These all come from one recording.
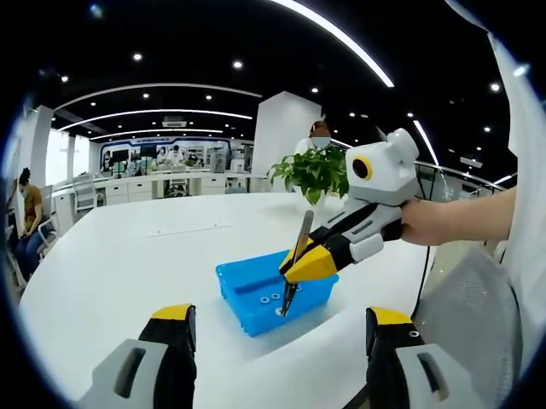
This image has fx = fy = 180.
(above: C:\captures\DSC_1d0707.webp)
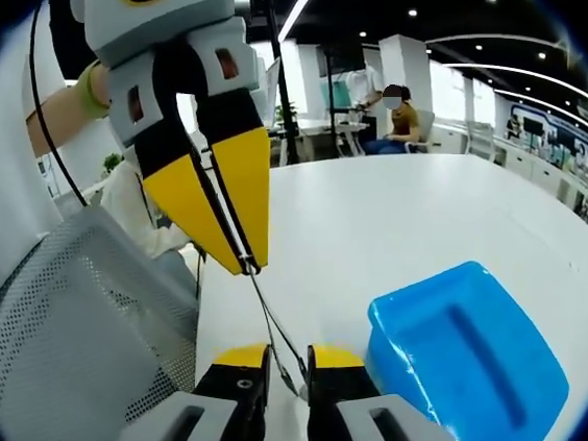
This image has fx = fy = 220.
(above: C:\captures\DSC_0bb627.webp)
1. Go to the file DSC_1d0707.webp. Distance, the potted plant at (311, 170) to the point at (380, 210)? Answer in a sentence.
The potted plant at (311, 170) and the point at (380, 210) are 57.2 cm apart.
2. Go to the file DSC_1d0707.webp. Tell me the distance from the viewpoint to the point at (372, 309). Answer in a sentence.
From the lens, the point at (372, 309) is about 9.8 cm away.
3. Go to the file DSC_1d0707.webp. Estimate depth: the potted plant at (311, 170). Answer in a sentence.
The range from the camera to the potted plant at (311, 170) is 70.5 cm.
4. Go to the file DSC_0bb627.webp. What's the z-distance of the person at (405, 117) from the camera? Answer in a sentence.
The camera sees the person at (405, 117) at a depth of 177.5 cm.
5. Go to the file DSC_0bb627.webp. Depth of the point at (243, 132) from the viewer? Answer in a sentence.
The picture puts the point at (243, 132) at a depth of 7.1 cm.
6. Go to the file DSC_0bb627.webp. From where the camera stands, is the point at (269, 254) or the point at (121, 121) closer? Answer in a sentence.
From the camera's viewpoint, the closer of the point at (269, 254) and the point at (121, 121) is the point at (121, 121).
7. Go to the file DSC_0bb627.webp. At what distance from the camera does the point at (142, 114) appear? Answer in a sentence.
The point at (142, 114) is at a depth of 6.8 cm.
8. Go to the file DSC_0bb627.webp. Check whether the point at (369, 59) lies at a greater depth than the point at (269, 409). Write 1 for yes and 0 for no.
1
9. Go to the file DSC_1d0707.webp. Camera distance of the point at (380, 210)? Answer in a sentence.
In camera coordinates, the point at (380, 210) has a depth of 16.8 cm.
